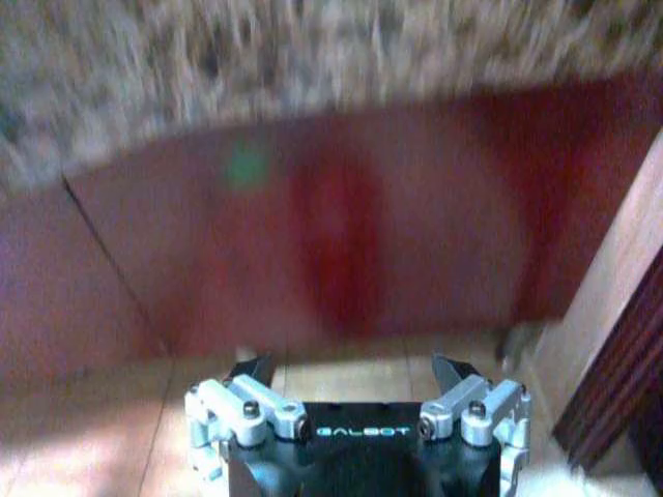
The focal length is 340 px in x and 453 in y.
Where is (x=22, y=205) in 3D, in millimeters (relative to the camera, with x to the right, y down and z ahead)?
(-447, -54, 484)

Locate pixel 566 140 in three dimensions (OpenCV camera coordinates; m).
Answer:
(0.316, -0.117, 0.453)

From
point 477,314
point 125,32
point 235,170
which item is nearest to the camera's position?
point 125,32

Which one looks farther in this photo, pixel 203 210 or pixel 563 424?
pixel 563 424

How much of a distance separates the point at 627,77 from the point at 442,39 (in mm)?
262

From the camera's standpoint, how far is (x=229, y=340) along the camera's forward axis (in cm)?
65.8

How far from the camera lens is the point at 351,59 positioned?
0.342m

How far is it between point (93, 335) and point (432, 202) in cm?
64.2

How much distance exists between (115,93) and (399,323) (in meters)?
0.517

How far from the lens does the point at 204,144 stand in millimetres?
439

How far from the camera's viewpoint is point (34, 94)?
31.1 cm

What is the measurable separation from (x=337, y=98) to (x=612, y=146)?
0.394 meters

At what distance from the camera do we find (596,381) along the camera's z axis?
0.579 meters

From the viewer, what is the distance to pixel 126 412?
33.93 inches

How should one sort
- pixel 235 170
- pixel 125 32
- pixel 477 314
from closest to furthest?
pixel 125 32, pixel 235 170, pixel 477 314

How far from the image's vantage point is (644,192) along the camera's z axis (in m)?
0.475

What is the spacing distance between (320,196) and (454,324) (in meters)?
0.356

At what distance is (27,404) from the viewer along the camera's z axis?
2.980 feet

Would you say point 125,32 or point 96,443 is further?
point 96,443

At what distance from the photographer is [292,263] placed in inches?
21.91

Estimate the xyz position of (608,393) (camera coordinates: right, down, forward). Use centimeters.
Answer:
(46.3, 17.4, 56.1)

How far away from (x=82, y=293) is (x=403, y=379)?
0.686 m

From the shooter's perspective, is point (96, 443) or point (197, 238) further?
point (96, 443)
